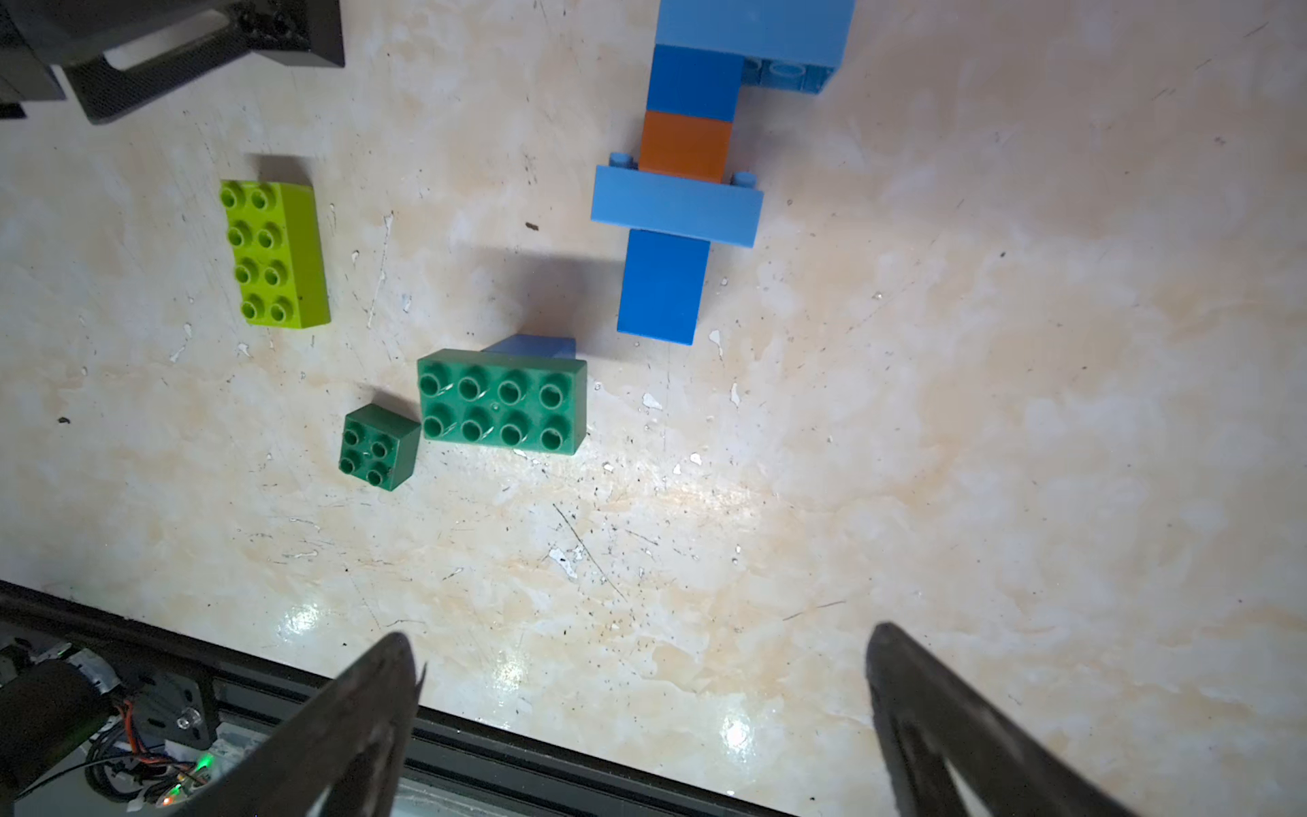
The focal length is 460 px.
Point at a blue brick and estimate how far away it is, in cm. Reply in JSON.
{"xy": [664, 259], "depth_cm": 17.9}
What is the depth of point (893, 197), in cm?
18.9
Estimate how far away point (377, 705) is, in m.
0.079
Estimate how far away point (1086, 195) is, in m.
0.178
